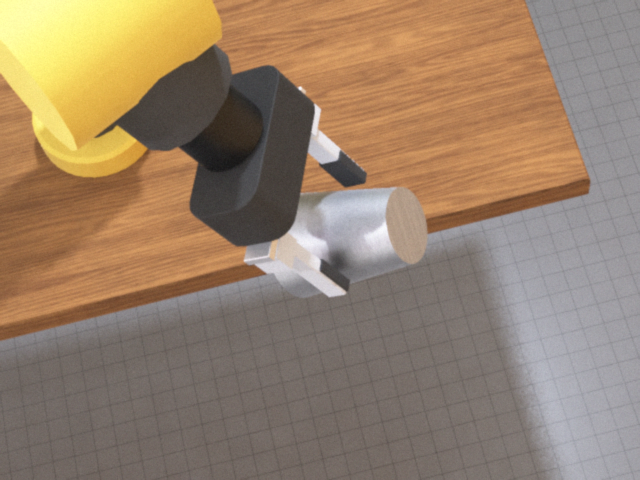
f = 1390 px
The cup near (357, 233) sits 83 centimeters from the camera.
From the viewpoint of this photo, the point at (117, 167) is 131 centimeters away.
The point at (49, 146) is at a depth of 130 centimeters.
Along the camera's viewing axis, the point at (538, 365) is 210 centimeters out.
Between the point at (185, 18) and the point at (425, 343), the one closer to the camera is the point at (185, 18).
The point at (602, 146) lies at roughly 225 centimeters from the camera.
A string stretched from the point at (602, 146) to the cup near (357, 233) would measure 149 centimeters.
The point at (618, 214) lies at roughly 219 centimeters from the camera.
